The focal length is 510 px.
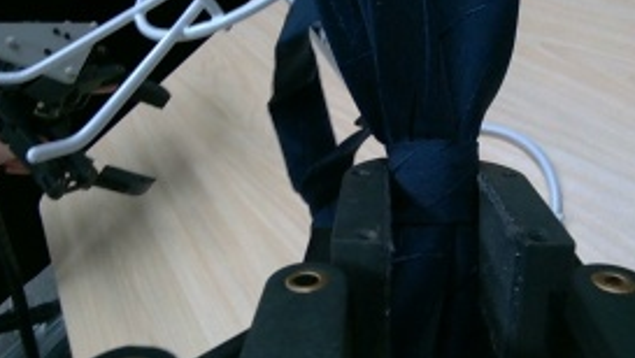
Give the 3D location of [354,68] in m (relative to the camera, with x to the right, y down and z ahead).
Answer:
(0.007, -0.020, 0.093)

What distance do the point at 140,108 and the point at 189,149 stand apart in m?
0.137

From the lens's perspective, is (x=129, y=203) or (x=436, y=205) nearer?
(x=436, y=205)

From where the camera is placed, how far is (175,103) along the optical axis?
57.9cm

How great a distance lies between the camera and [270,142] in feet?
1.487

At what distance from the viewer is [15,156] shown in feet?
1.313

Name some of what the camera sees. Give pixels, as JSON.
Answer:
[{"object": "dark navy tie", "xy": [422, 33]}]

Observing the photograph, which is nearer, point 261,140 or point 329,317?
point 329,317

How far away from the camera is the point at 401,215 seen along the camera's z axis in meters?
0.094

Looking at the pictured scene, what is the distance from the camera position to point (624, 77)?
29.8cm

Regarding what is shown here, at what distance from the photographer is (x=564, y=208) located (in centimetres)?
27.7

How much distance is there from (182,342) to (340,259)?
34.0 centimetres

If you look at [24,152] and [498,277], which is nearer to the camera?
[498,277]

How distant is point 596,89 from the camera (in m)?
0.304

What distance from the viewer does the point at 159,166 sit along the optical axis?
20.74 inches

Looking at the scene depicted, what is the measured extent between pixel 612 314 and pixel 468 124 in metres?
0.042

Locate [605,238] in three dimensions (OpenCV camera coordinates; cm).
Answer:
(15.6, 3.2, 25.6)

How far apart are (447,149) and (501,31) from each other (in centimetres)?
2.3
